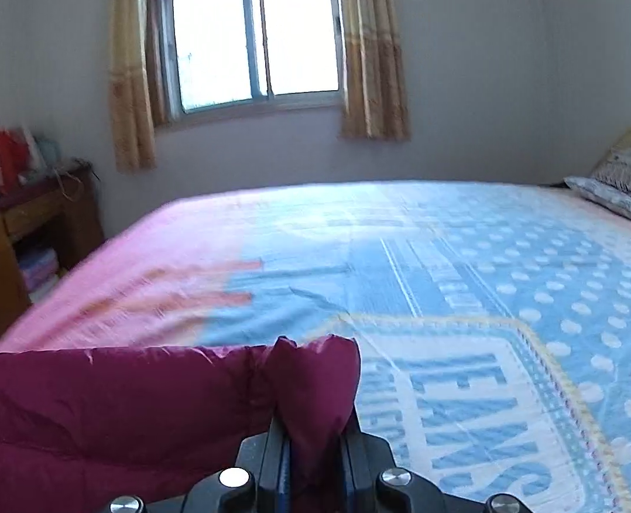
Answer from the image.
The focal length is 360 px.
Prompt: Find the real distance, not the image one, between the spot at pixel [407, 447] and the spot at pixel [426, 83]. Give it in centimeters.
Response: 191.9 cm

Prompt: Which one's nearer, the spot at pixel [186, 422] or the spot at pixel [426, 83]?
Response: The spot at pixel [186, 422]

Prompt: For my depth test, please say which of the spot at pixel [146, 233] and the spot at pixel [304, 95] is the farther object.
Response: The spot at pixel [304, 95]

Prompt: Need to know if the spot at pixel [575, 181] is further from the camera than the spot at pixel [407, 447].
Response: Yes

